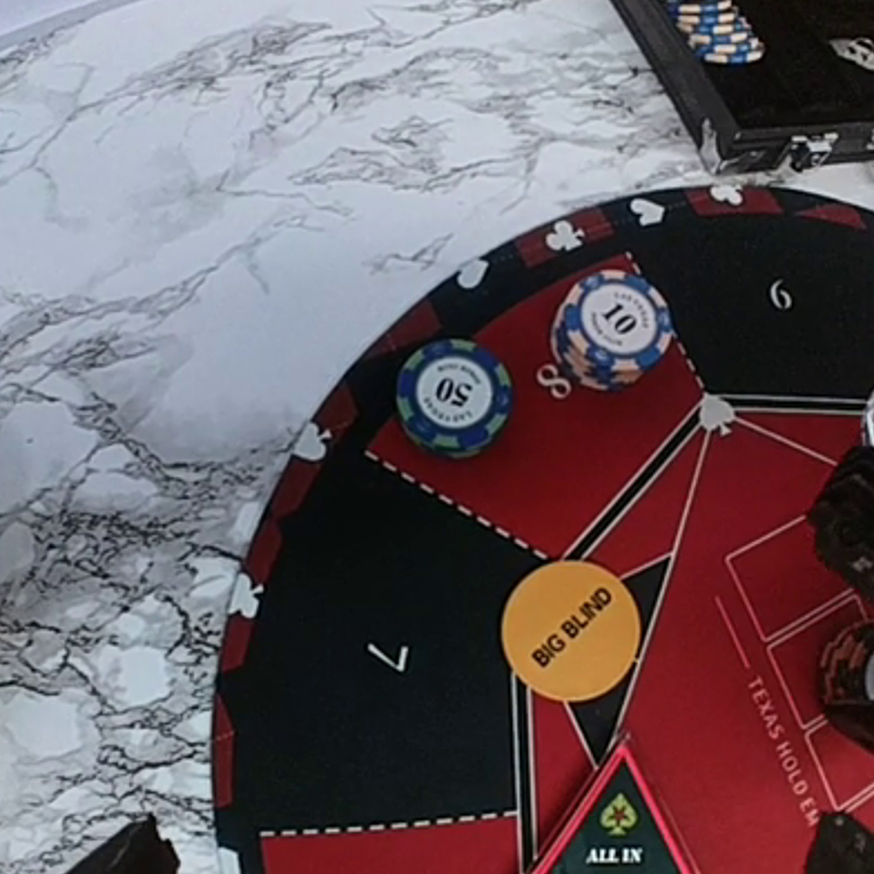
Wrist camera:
Q: Which way does the orange disc travel if it's shoved outward, away from the photo's middle, right or left?
A: right
Q: Does the left side of the frame lie nearer to the orange disc than the right side does?
A: no
